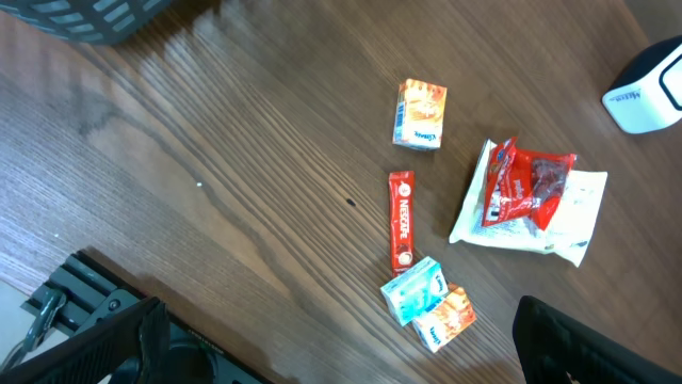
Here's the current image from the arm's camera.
Depth aside, aligning with the grey plastic basket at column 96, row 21 needs a move of 19.0 centimetres to the left and 7.4 centimetres up.
Relative to the end effector, the red stick pack at column 401, row 179 falls on the right.
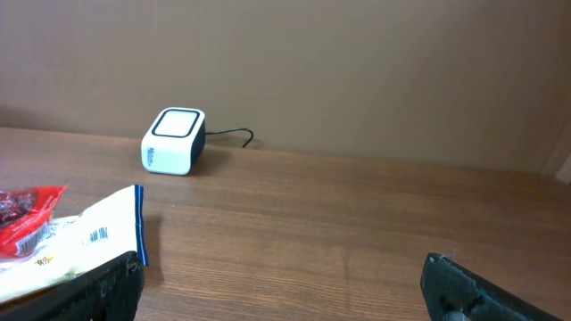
Relative to the end effector, the printed barcode at column 28, row 242 falls on the left.
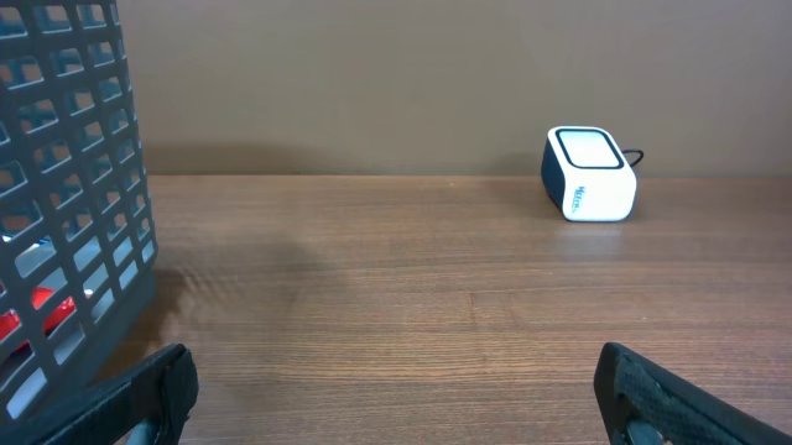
Relative to the end effector, the basket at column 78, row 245 falls on the left.
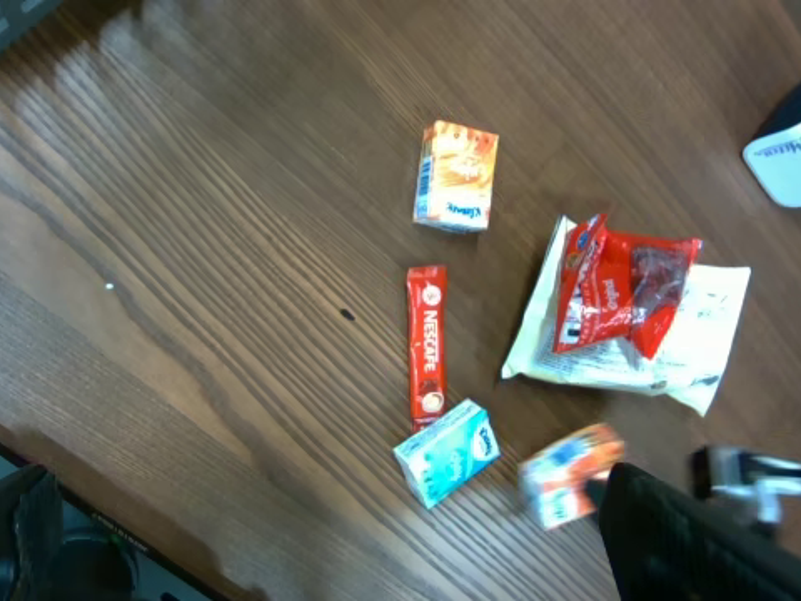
Relative to the end effector, the red stick pack at column 428, row 281 falls on the right.
